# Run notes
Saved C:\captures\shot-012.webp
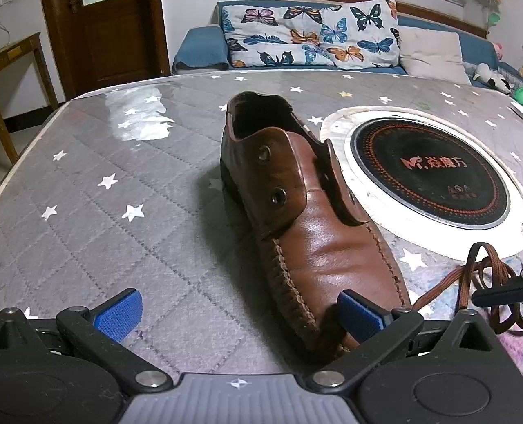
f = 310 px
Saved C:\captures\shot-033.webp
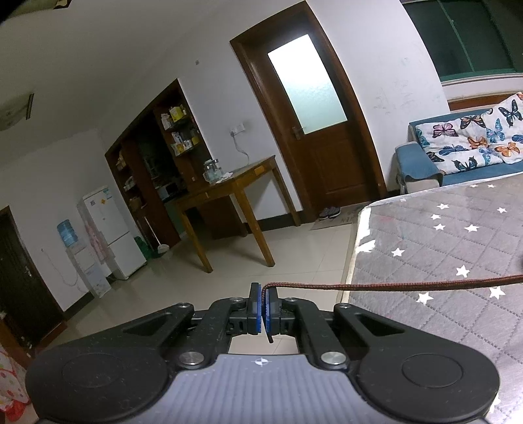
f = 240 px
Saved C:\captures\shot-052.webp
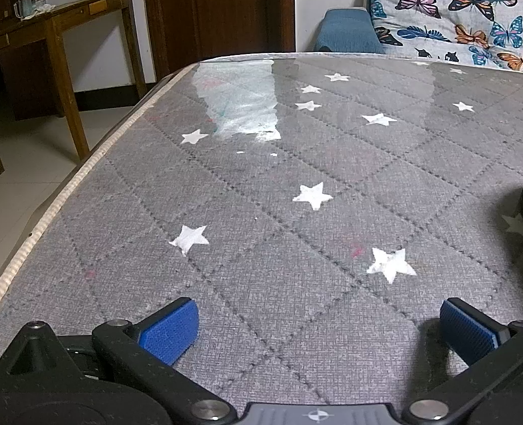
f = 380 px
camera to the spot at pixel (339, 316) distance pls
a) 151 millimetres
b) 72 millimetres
a)
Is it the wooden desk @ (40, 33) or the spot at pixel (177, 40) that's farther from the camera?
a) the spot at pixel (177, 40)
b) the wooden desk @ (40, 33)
a)
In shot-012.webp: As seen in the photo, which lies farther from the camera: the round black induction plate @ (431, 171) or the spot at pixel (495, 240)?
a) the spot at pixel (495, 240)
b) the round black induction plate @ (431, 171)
b)
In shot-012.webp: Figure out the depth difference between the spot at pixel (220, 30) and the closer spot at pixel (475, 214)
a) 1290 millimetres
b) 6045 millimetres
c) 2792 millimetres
a)
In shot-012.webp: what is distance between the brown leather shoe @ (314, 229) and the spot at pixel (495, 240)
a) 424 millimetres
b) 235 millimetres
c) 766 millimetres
b)
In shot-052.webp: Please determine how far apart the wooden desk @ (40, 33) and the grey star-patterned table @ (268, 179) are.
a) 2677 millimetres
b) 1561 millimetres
b)
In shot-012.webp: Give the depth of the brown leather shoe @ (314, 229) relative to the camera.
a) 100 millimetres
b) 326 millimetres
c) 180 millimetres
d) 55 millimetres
c)
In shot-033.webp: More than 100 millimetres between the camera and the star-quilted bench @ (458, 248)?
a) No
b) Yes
b)
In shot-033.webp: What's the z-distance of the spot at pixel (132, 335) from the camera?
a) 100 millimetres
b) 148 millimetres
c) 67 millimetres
c)
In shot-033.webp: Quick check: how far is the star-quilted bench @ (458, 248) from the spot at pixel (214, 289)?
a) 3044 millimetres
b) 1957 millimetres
b)
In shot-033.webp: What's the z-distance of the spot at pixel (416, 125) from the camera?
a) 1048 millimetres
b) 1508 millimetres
b)
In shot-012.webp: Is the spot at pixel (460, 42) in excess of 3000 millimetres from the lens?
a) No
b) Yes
a)
